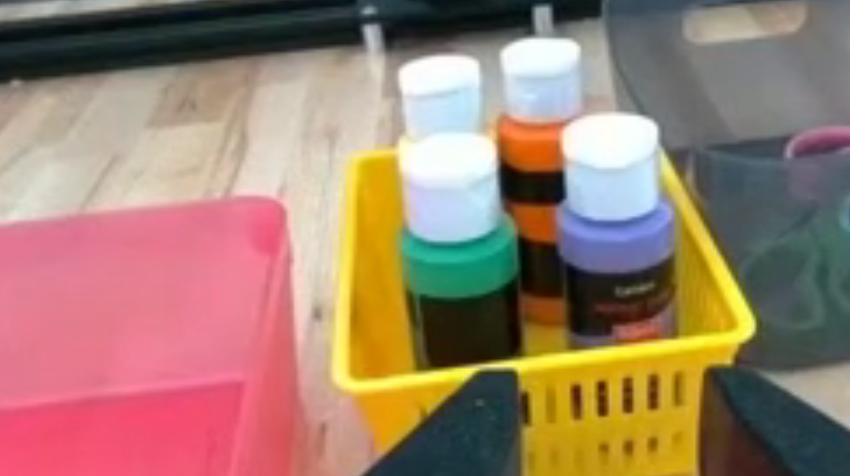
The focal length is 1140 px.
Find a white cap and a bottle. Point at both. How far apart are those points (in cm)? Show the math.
White cap: pixel (610, 141), depth ≈ 31.1 cm
Bottle: pixel (620, 225), depth ≈ 31.5 cm
Gap in the image plane ≈ 2.3 cm
Depth gap = 31.5 - 31.1 = 0.4 cm
Straight-line distance = √(gap in the image plane² + depth gap²) = √(2.3² + 0.4²) = 2.3 cm
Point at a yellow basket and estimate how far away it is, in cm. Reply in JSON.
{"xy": [610, 400], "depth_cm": 31.2}
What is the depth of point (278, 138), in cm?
60.2
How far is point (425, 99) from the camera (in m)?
0.366
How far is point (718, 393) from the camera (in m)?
0.099
